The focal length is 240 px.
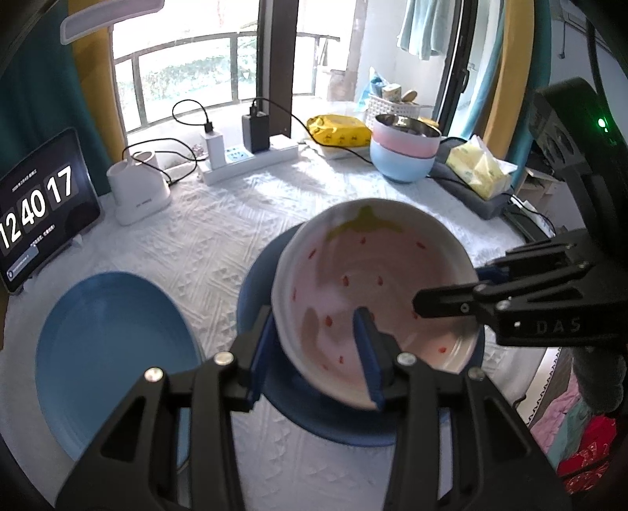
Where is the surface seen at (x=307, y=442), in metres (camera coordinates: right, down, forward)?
(-0.003, 0.147, 0.146)

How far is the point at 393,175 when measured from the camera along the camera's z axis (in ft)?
1.240

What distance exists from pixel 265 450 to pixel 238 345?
0.128 metres

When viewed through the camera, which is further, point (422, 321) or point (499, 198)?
point (499, 198)

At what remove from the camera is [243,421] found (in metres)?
0.153

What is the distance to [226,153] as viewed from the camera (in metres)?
0.391

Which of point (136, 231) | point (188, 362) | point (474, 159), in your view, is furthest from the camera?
point (474, 159)

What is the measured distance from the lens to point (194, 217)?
307 millimetres

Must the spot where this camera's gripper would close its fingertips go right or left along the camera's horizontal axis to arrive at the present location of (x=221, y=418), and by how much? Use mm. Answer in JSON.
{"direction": "left", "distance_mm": 25}

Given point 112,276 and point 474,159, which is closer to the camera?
point 112,276

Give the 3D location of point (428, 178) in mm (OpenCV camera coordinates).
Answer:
(234, -151, 427)

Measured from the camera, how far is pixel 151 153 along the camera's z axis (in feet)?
1.011

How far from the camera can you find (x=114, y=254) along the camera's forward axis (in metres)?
0.246

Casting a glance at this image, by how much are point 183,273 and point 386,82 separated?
21.80 inches

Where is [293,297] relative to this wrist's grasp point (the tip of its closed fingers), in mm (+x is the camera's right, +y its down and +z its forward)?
(-10, -11, 1)

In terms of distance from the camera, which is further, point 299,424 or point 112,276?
point 112,276

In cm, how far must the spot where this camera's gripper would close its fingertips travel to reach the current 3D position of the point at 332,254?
4.6

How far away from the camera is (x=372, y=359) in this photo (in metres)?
0.082

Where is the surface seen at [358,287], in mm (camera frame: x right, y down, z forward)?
(32, 23, 162)

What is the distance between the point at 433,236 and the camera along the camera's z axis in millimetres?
144

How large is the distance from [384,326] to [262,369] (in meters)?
0.095

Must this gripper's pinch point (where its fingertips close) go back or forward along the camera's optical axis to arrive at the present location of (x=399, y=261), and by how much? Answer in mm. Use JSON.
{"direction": "forward", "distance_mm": 31}

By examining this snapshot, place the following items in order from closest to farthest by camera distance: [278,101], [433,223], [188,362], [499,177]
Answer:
[433,223], [188,362], [499,177], [278,101]

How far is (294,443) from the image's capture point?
0.475 ft

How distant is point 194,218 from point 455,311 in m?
0.320

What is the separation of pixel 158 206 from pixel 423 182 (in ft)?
1.525

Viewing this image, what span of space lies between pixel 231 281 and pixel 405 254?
175 millimetres
